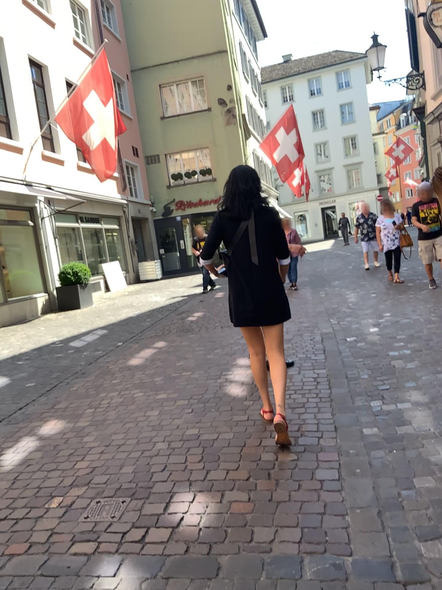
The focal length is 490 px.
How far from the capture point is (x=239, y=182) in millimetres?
3002

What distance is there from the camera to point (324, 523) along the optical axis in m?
2.18

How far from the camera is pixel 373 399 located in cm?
358

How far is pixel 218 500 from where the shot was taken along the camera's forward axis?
8.00 ft

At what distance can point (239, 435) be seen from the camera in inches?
126

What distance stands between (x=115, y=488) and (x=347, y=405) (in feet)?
5.67

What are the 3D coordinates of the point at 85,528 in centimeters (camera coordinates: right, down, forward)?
(-65, 111, 234)

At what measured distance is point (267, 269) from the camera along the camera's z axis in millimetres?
3047

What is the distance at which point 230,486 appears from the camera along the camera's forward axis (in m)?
2.56

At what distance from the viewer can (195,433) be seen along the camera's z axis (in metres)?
3.32

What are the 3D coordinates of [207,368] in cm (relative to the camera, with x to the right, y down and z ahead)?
(-15, 76, 499)

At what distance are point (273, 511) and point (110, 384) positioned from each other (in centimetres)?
286

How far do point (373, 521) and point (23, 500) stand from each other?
6.02 ft

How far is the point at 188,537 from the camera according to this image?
2170 millimetres

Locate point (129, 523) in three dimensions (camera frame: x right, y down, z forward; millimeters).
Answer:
(-440, 1088, 2336)

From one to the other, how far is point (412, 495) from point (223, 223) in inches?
72.2
